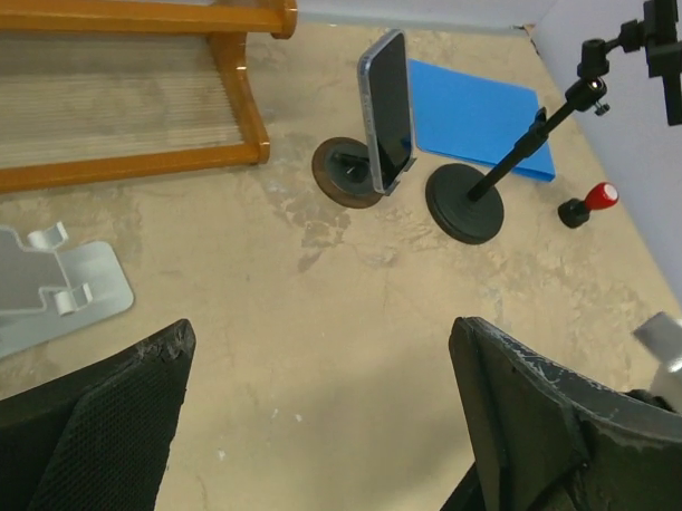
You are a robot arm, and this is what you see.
Q1. Tell me whether the white stand at pixel <26, 292> sits left of the fingers. Reply YES or NO.
A1. YES

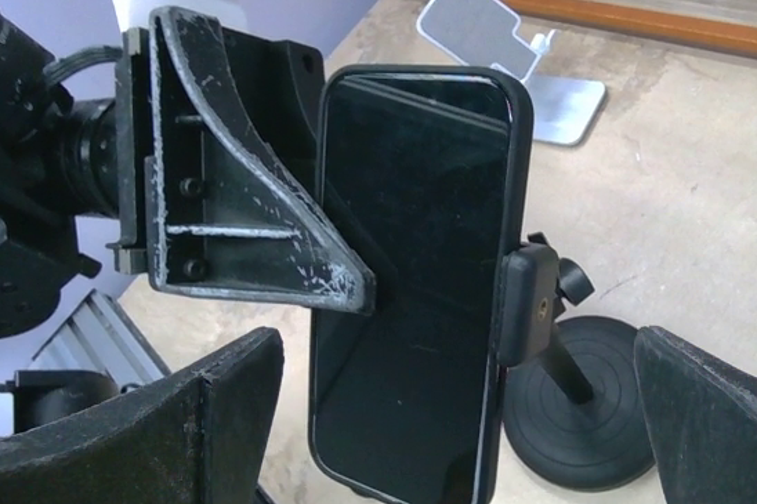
Q2. Tell me whether the phone stand at pixel <572, 413> sits left of the fingers. Reply YES or NO.
A2. NO

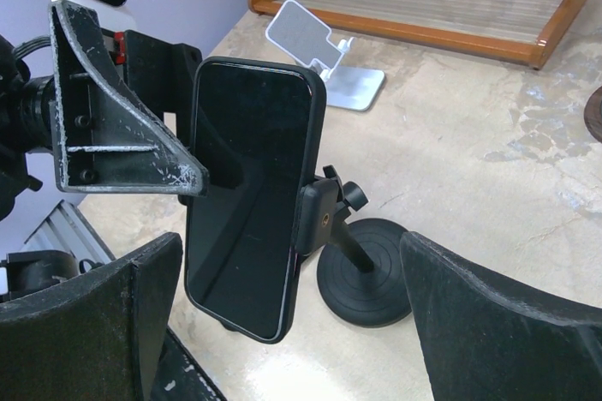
Q3. Tell me whether the phone stand at pixel <361, 287> sits left of the fingers. Reply YES or NO.
A3. NO

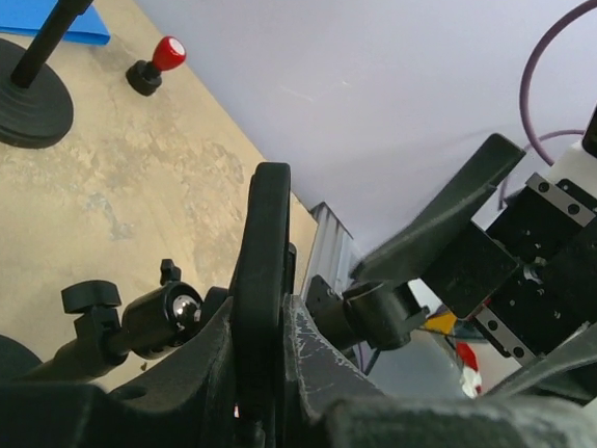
Q4. Tell me whether the round stand at pixel <22, 115> sits left of the fingers. Reply YES or NO.
A4. YES

